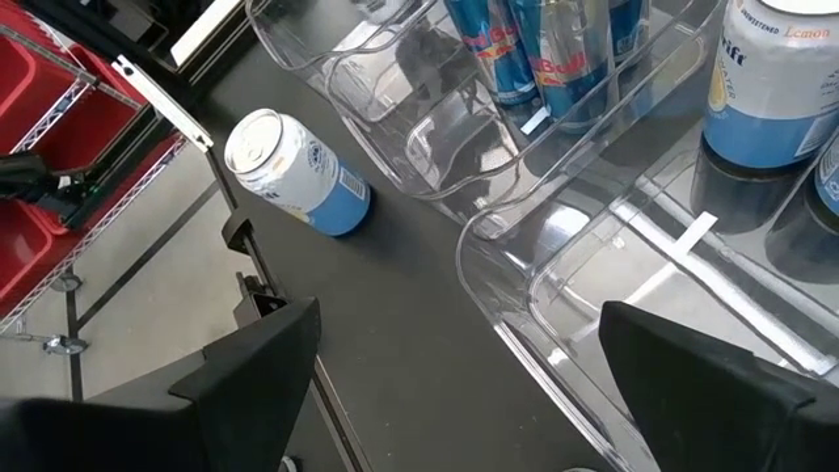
How far left/right must the TCP travel to sit in line with the blue-and-white can @ (774, 97)? Roughly is fine.

right: 16 cm

Distance between end-effector fingertips and the soda can @ (286, 168)? Roughly is fine.

24 cm

In order to align with the blue-tabbed can @ (564, 25), should the arm translate left or right?

right

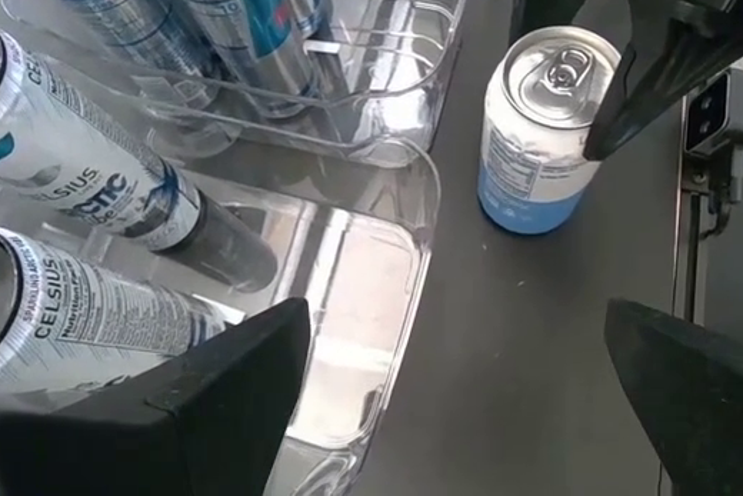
How far left/right must the TCP travel to sit in line with the silver can @ (243, 15)? Roughly is fine.

left: 11 cm

